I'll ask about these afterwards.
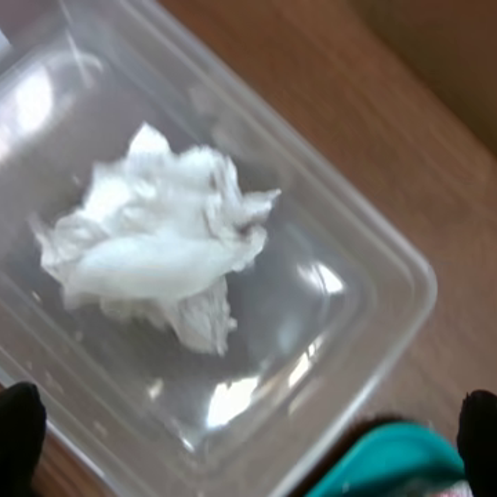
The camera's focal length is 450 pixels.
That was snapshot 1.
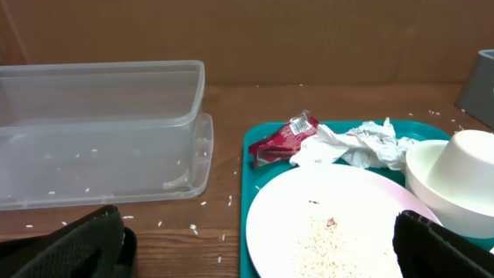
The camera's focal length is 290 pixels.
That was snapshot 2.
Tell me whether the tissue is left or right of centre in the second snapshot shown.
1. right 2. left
1
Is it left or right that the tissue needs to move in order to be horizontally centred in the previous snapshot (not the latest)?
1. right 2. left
1
